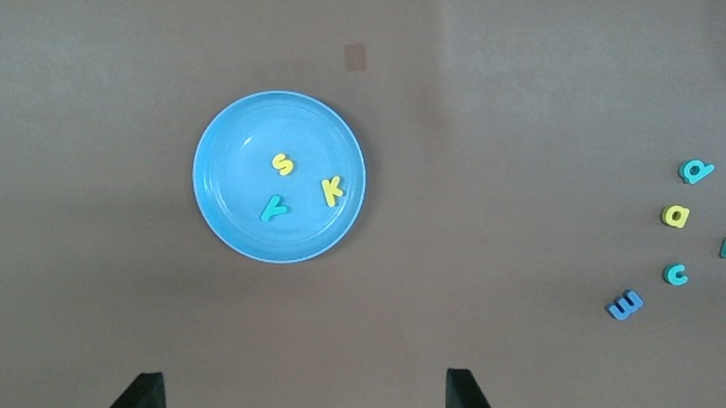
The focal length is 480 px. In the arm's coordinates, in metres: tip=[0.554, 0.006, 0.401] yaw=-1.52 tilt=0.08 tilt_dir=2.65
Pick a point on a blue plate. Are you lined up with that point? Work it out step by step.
Blue plate: pixel (273, 154)
Going straight down, the gripper lands at: (344, 198)
Offset right in the picture ≈ -0.081 m
Offset up in the picture ≈ 0.052 m
Picture right, in the arm's axes = (cos(yaw), sin(yaw)) = (cos(-1.52), sin(-1.52)) = (0.051, -0.999)
Picture up, in the arm's axes = (-sin(yaw), cos(yaw)) = (0.999, 0.051)
Move = offset right * picture right + offset up * picture up = -0.081 * (0.051, -0.999) + 0.052 * (0.999, 0.051) = (0.048, 0.084) m
Goal = tip + move = (0.554, 0.006) + (0.048, 0.084) = (0.602, 0.090) m
Distance to move = sqrt(0.048^2 + 0.084^2) = 0.097 m
Lined up (within 0.02 m)? 0.097 >= 0.02, so no
